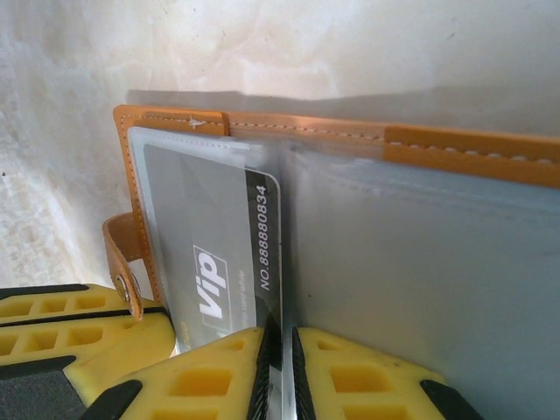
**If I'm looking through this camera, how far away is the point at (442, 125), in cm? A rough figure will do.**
Around 6 cm

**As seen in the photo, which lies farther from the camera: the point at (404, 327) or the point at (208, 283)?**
The point at (208, 283)

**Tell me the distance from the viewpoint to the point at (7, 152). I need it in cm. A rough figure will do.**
Around 26 cm

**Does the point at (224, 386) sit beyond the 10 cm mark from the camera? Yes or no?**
No

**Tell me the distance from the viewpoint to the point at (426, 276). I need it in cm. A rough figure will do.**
Around 6 cm

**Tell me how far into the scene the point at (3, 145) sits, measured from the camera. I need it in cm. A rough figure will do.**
Around 26 cm

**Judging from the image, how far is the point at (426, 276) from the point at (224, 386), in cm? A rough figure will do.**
Around 5 cm

